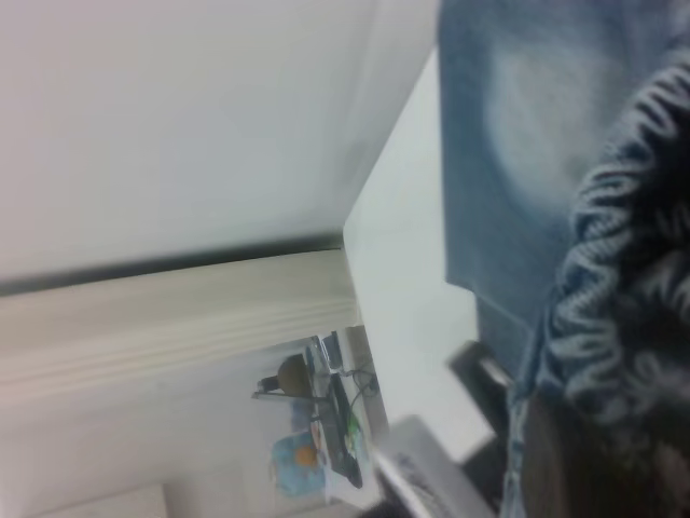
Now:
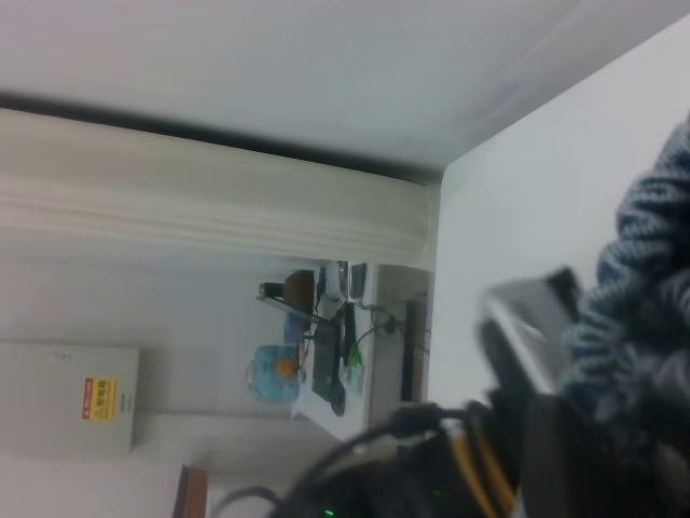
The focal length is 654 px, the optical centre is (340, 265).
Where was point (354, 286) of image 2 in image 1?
[330, 357]
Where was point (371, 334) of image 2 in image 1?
[359, 397]
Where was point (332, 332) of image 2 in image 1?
[330, 408]
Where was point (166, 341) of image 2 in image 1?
[184, 468]
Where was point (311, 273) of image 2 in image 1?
[300, 356]
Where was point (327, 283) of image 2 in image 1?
[314, 361]
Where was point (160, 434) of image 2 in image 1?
out of view
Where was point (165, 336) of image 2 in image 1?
[181, 463]
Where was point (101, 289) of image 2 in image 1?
[107, 438]
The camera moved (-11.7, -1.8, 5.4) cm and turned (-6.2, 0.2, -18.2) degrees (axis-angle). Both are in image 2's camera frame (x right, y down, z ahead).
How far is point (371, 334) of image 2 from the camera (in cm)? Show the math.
Match in image 1: (359, 397)
Lens distortion: small
Corrected for the turn = (359, 397) rotated by (6.2, -0.2, 18.2) degrees = (326, 325)
Parallax in x = 326 - 371 = -45 px
Pixels from centre = 326 - 340 = -14 px
Depth = (focal length × move right - pixels from centre × move ahead) / parallax = (654 × (-11.7) - (-14) × 5.4) / (-45) = (-7651.8 - (-75.6)) / (-45) = -7576.2 / (-45) = 168.4 cm
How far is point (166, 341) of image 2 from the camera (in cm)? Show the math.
Match in image 1: (184, 468)
Lens distortion: small
Corrected for the turn = (184, 468) rotated by (6.2, -0.2, 18.2) degrees = (142, 337)
Parallax in x = 142 - 166 = -24 px
Pixels from centre = 142 - 340 = -198 px
Depth = (focal length × move right - pixels from centre × move ahead) / parallax = (654 × (-11.7) - (-198) × 5.4) / (-24) = (-7651.8 - (-1069.2)) / (-24) = -6582.6 / (-24) = 274.3 cm
